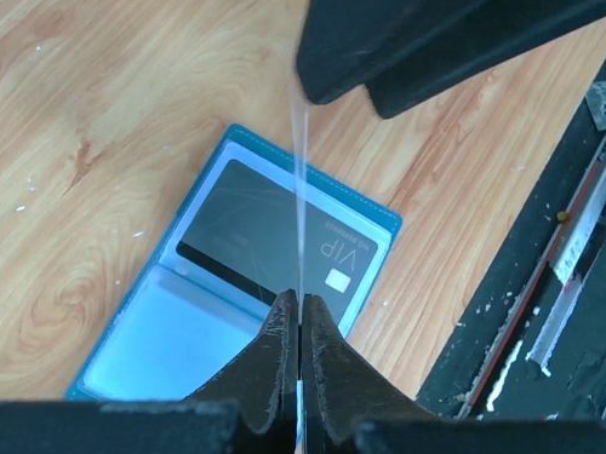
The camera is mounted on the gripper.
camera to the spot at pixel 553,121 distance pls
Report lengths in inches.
~12.7 inches

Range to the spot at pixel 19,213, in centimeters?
~24.3 centimeters

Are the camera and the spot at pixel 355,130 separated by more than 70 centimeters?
No

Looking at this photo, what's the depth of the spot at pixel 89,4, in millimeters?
~274 millimeters

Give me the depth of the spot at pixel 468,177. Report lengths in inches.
~11.8 inches

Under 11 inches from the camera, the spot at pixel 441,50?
Yes

